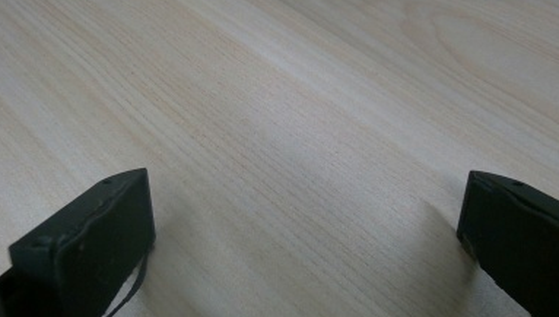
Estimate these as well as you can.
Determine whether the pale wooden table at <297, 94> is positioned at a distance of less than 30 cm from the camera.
yep
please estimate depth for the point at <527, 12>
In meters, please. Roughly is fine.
Its depth is about 0.14 m.
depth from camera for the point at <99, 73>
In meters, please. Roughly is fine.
About 0.13 m from the camera.
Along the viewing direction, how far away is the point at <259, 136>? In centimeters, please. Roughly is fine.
The depth is 11 cm.
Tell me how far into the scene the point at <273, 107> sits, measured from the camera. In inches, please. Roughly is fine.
About 5 in.
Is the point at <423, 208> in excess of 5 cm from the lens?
yep
